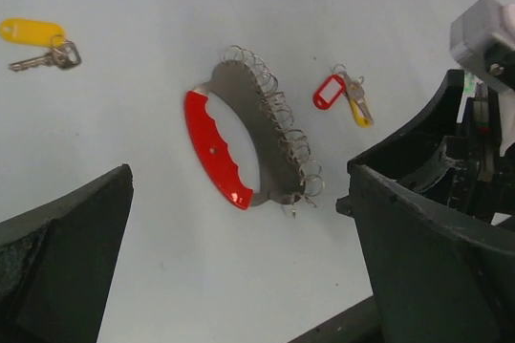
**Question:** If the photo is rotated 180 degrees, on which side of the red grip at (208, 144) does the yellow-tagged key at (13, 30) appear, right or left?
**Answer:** Right.

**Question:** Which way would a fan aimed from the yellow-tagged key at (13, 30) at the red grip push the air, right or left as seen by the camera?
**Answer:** Right.

